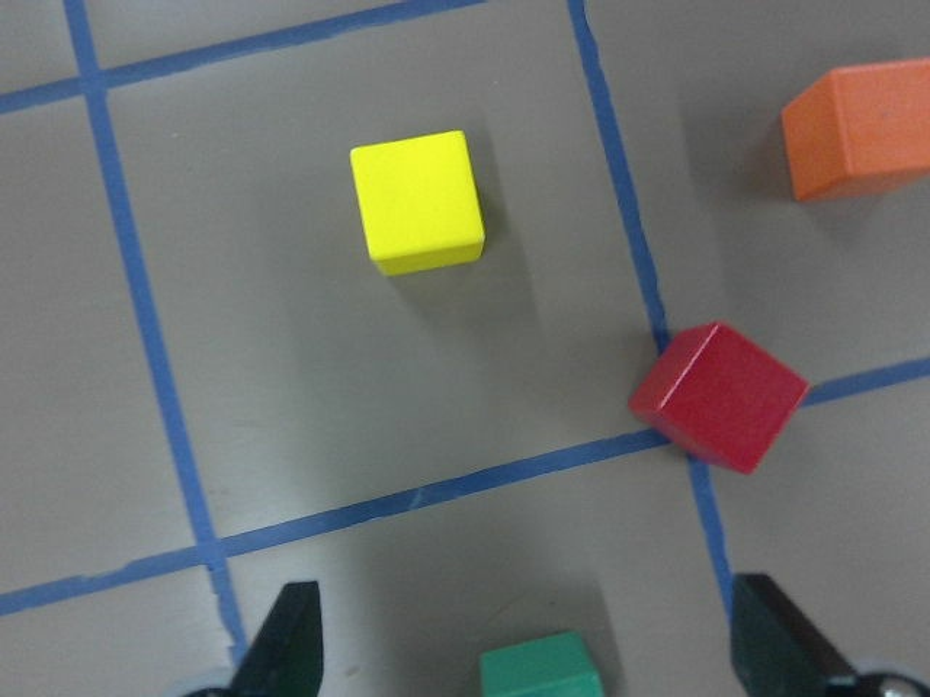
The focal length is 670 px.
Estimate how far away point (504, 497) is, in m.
0.33
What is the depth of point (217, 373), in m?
0.33
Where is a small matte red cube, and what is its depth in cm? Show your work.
Location: (715, 395)
Edges: (661, 356), (776, 436)
Size in pixels = sqrt((776 - 661)^2 + (436 - 356)^2) = 140 px
Physical size ≈ 6.1 cm
Depth = focal length * physical size / size in pixels = 670 * 6.1 / 140 = 29.2 cm
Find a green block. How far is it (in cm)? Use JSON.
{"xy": [554, 667], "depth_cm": 29.2}
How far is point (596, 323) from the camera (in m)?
0.33
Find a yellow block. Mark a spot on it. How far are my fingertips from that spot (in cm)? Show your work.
Where the fingertips would meet: pixel (521, 592), depth ≈ 16.0 cm
Yellow block: pixel (414, 182), depth ≈ 28.3 cm
Ahead = object depth - fingertip depth = 28.3 - 16.0 = 12.3 cm
Right of the fingertips ≈ -3.5 cm
Down from the fingertips ≈ -12.9 cm
Distance = sqrt(ahead^2 + right^2 + down^2) = sqrt(12.3^2 + (-3.5)^2 + (-12.9)^2) = 18.2 cm
